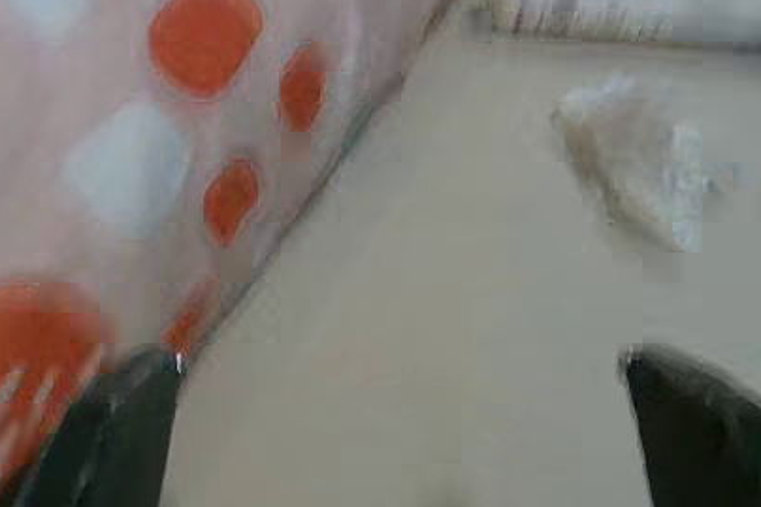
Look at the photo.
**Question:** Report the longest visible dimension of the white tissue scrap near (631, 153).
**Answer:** 6.4cm

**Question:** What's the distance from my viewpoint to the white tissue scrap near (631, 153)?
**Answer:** 25.7cm

